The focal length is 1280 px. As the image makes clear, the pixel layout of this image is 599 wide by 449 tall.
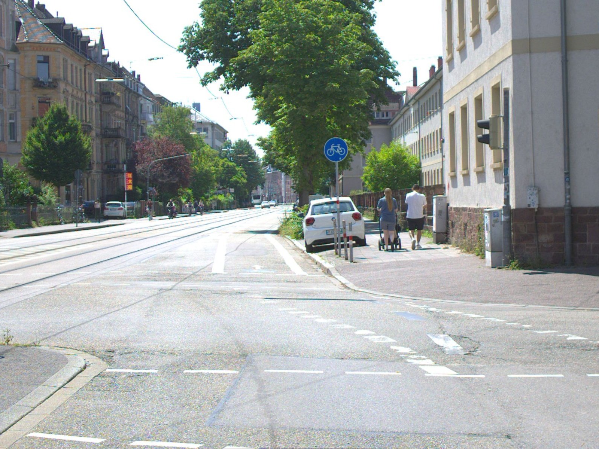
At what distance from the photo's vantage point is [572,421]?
9069 mm

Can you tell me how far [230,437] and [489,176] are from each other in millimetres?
20691

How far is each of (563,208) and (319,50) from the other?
97.1 feet

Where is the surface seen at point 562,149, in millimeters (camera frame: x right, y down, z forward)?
(4718, -1342, 22958)

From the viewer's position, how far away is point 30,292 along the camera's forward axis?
68.1 ft

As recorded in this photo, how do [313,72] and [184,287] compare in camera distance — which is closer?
[184,287]

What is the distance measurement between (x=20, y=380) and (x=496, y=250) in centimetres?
1715

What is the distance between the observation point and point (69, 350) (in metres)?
12.4

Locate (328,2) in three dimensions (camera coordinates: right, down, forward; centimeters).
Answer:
(117, -906, 5266)

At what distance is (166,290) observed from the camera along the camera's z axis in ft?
69.2

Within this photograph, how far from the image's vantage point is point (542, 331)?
14.6 meters

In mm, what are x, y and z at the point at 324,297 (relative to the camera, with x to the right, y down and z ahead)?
(383, 1142, 20124)

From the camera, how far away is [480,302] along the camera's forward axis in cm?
1960

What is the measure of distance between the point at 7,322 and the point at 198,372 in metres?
5.08

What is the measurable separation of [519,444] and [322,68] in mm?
44258

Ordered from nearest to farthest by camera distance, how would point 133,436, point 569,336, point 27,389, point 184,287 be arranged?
point 133,436 < point 27,389 < point 569,336 < point 184,287

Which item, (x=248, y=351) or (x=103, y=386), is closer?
(x=103, y=386)

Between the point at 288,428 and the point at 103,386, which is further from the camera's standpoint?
the point at 103,386

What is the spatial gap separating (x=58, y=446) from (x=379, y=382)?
3552mm

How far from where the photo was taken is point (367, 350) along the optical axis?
42.2 ft

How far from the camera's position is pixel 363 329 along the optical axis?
48.2 ft

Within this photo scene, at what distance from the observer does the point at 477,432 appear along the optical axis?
8.62m

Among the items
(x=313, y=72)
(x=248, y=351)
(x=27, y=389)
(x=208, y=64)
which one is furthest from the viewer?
(x=208, y=64)
